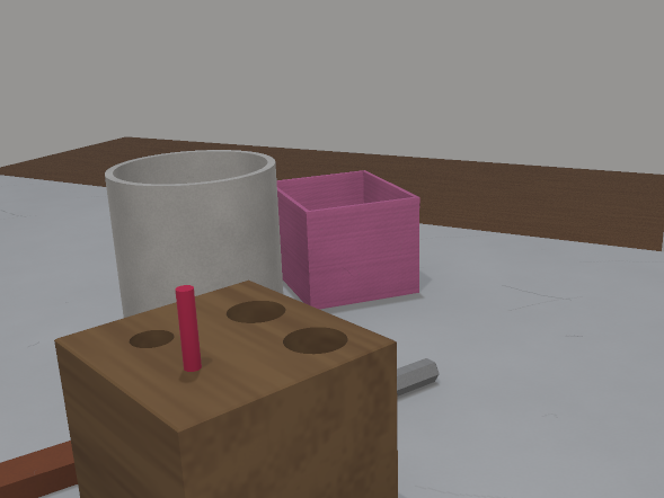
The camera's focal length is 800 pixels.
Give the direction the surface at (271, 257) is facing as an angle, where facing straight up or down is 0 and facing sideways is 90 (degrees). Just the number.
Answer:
90
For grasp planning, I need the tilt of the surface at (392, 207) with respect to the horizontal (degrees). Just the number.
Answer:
89
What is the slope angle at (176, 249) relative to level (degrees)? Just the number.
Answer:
90
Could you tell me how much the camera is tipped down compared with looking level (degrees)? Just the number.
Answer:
18
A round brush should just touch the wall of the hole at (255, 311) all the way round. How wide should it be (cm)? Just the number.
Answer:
1.6
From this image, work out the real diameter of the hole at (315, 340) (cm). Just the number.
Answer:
1.6
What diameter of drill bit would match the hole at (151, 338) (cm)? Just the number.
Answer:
1.1
